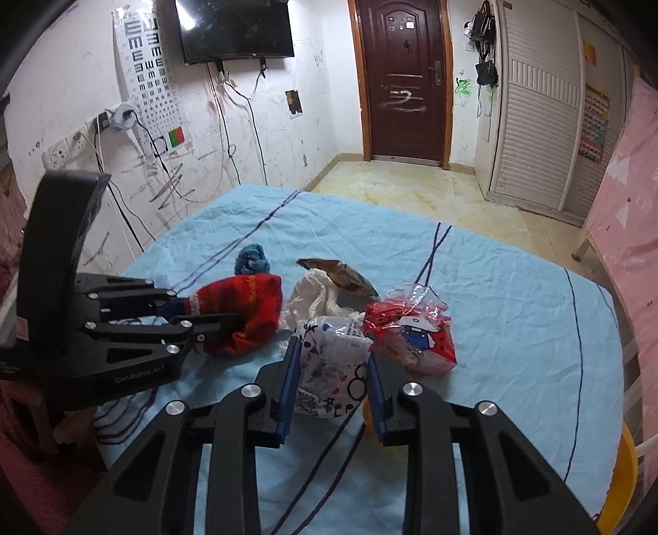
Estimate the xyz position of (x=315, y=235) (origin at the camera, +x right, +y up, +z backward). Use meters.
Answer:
(-0.017, 0.048, -0.267)

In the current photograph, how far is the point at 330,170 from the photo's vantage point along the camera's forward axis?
7.597 feet

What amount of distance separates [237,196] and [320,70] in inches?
86.62

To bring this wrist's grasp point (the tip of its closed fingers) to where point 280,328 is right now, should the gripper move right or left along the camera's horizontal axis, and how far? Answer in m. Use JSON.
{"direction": "left", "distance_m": 0.038}

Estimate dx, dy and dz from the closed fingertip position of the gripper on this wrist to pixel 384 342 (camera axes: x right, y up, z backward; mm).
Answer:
(30, 1, -11)

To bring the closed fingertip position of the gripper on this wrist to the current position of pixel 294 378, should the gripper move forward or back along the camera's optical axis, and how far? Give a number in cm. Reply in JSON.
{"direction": "back", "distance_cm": 3.3}

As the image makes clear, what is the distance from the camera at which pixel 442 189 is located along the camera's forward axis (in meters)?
1.871

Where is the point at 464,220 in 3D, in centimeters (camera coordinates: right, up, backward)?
(92.1, 41.6, -153.9)

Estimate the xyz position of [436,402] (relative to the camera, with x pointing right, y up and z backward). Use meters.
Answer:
(0.034, -0.039, -0.069)

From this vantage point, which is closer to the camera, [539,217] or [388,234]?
[388,234]

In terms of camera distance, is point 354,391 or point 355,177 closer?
point 354,391

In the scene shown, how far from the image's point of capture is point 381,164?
2.335 metres

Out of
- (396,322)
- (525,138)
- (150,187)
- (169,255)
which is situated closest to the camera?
(396,322)

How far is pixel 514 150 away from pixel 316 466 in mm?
2144

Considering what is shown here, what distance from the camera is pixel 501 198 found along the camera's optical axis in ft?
5.428

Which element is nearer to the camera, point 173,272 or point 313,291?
point 313,291

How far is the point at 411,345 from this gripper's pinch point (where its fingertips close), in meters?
0.045

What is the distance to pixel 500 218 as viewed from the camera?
1534mm

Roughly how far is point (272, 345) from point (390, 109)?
256.5cm

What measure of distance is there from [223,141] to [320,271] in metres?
1.161

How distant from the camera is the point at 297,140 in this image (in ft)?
5.409

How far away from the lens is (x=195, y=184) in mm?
918

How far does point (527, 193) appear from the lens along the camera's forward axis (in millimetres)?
1519

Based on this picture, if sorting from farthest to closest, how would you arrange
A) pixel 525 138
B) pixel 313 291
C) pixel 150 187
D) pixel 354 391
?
pixel 525 138
pixel 150 187
pixel 313 291
pixel 354 391

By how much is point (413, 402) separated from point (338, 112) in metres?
2.690

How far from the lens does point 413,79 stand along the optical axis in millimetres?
1690

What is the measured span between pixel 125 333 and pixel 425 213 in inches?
70.22
